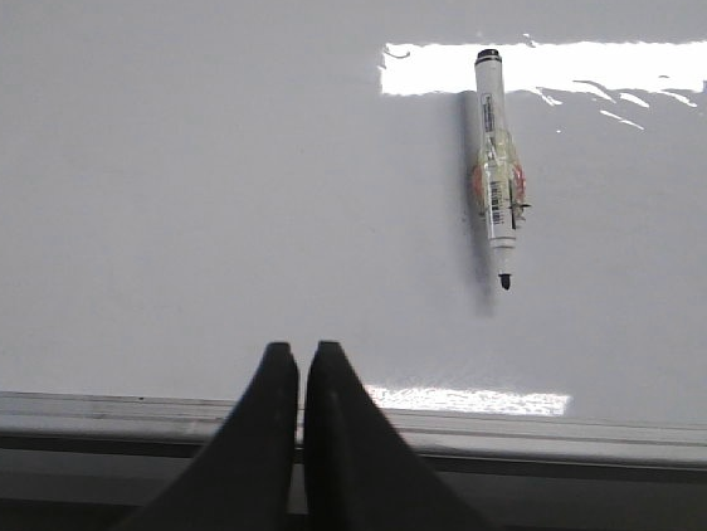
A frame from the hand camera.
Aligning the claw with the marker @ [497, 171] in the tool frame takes 0.107m to the right and 0.026m down.
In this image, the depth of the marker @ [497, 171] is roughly 0.335m.
